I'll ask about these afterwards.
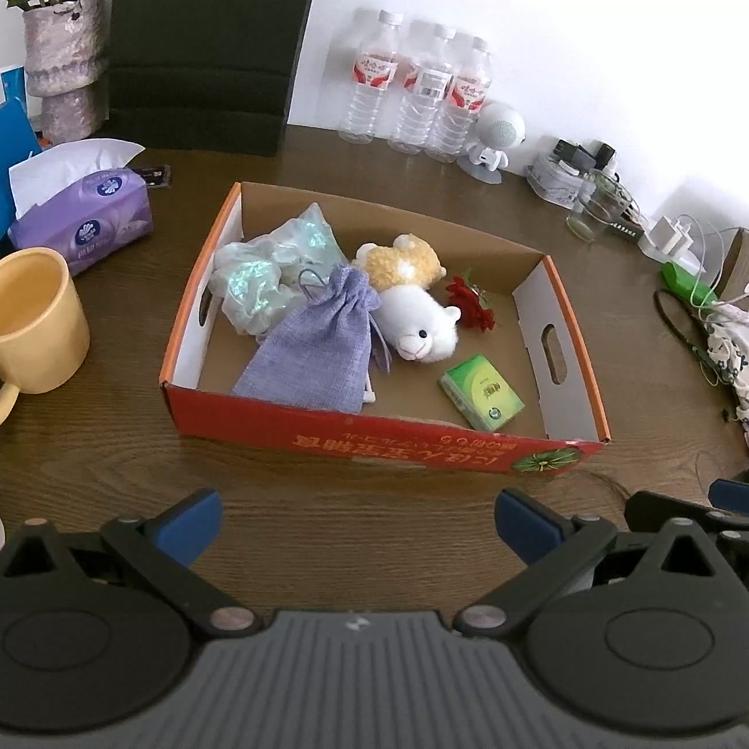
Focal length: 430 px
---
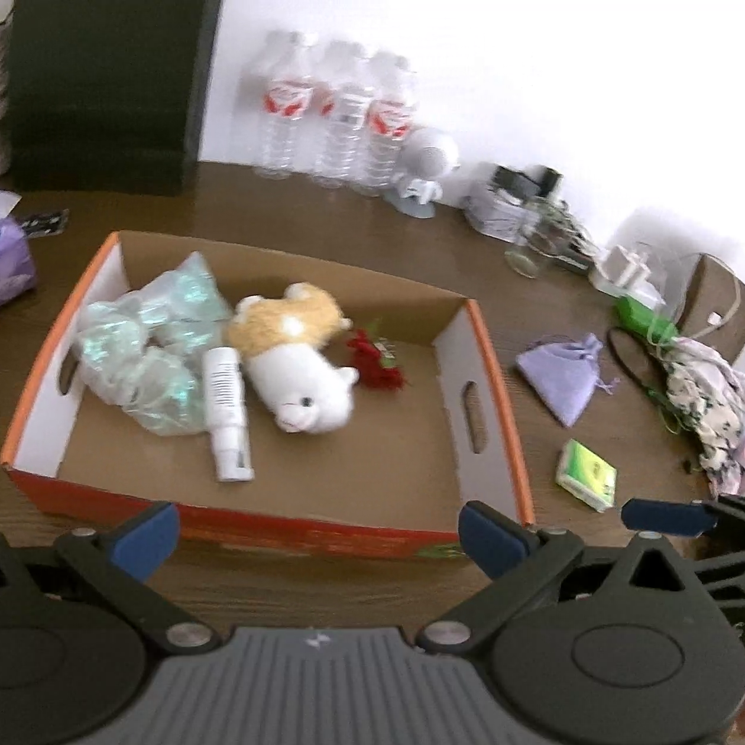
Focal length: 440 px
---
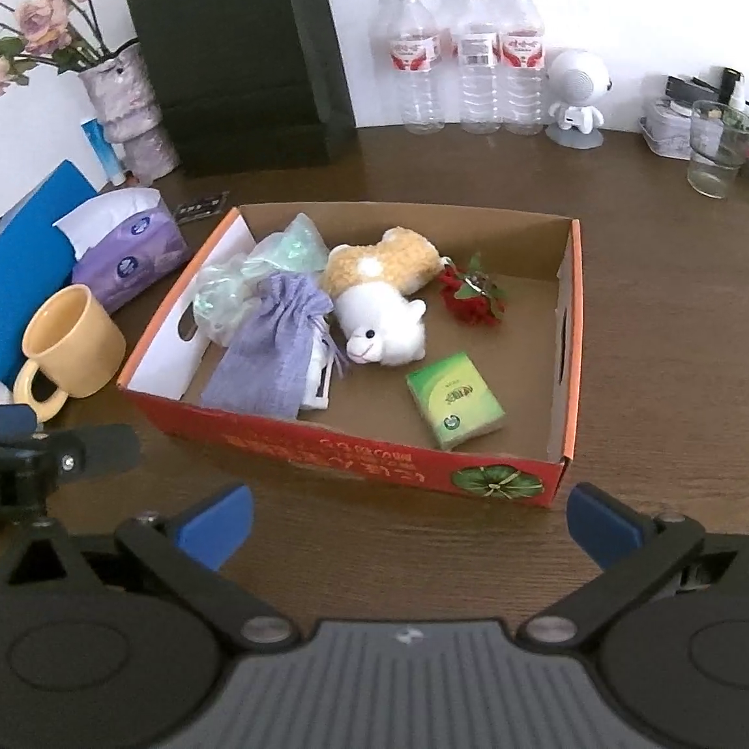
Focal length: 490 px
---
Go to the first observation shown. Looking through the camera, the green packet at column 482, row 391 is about 361mm away.
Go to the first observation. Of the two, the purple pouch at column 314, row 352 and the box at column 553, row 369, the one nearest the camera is the purple pouch.
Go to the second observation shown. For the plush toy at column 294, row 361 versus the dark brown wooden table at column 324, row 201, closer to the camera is the plush toy.
